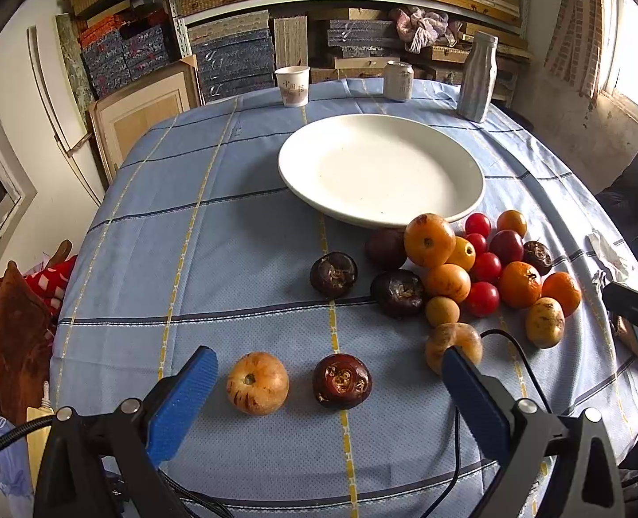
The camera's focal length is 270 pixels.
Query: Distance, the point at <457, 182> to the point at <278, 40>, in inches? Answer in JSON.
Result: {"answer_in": 49.4}
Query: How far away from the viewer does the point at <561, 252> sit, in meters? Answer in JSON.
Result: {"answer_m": 0.245}
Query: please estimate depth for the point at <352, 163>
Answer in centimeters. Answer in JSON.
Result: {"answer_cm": 34.5}
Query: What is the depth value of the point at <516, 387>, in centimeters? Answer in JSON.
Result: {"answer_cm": 16.7}
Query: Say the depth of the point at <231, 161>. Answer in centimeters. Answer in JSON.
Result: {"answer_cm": 38.9}
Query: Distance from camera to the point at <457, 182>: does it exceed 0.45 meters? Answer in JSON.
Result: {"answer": false}
